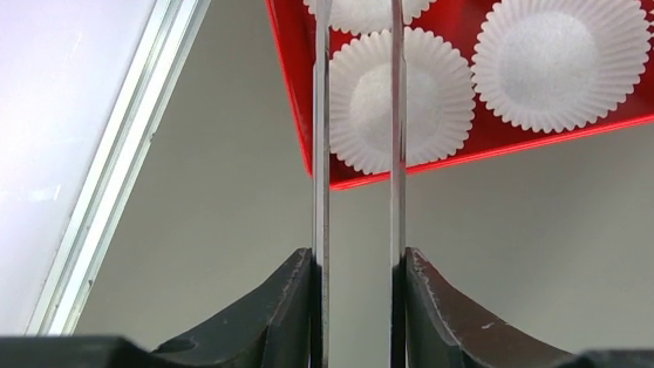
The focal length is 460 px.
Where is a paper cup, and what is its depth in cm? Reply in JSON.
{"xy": [561, 50], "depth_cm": 22.9}
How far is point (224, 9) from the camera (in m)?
0.270
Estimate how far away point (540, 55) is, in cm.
23.2
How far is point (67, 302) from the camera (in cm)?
32.7
